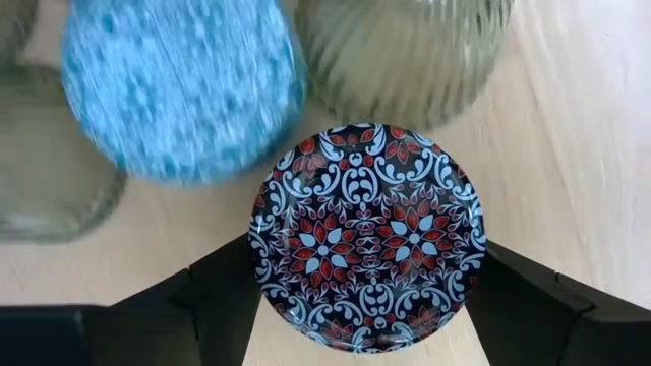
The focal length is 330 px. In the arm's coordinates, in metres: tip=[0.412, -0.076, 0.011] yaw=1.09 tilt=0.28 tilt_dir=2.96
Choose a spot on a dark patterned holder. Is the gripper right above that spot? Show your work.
Dark patterned holder: pixel (368, 237)
Where the gripper would land: (358, 243)
Error right in the picture ≈ 0.002 m
Error up in the picture ≈ 0.008 m
Picture right, in the arm's axes = (cos(yaw), sin(yaw)) = (cos(1.09), sin(1.09)) = (0.462, 0.887)
Picture up, in the arm's axes = (-sin(yaw), cos(yaw)) = (-0.887, 0.462)
Move = error right × picture right + error up × picture up = 0.002 × (0.462, 0.887) + 0.008 × (-0.887, 0.462) = (-0.006, 0.005) m
New position = tip + move = (0.412, -0.076) + (-0.006, 0.005) = (0.406, -0.071) m
Length of the move = √((-0.006)² + 0.005²) = 0.008 m
Lined up (within 0.02 m)? 0.008 < 0.02, so yes
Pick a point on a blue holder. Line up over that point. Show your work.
Blue holder: pixel (179, 86)
Where the gripper would land: (358, 243)
Error right in the picture ≈ -0.047 m
Error up in the picture ≈ 0.047 m
Picture right, in the arm's axes = (cos(yaw), sin(yaw)) = (cos(1.09), sin(1.09)) = (0.462, 0.887)
Picture up, in the arm's axes = (-sin(yaw), cos(yaw)) = (-0.887, 0.462)
Move = error right × picture right + error up × picture up = -0.047 × (0.462, 0.887) + 0.047 × (-0.887, 0.462) = (-0.063, -0.020) m
New position = tip + move = (0.412, -0.076) + (-0.063, -0.020) = (0.349, -0.096) m
Length of the move = √((-0.063)² + (-0.020)²) = 0.066 m
Lined up before moving (within 0.02 m)? 0.066 ≥ 0.02, so no
